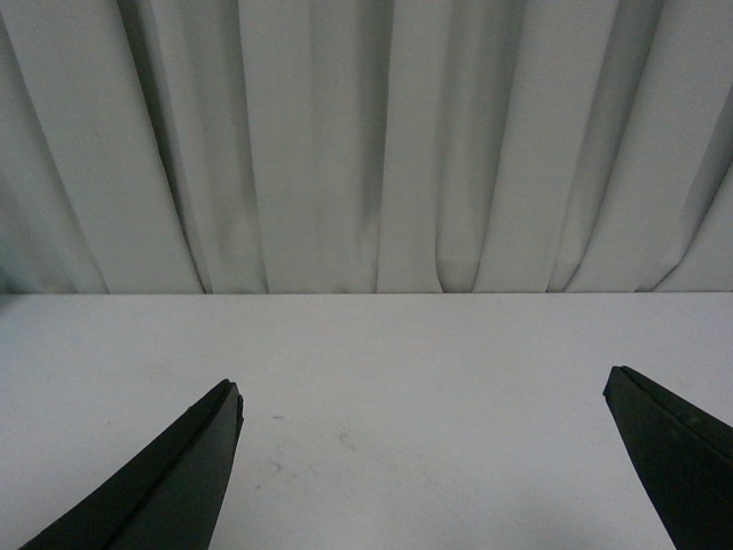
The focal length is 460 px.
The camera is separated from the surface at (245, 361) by 49 centimeters.
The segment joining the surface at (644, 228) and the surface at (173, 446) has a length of 57 centimeters.
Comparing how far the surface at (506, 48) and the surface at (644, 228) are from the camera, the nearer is the surface at (506, 48).
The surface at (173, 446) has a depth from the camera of 8 centimeters.
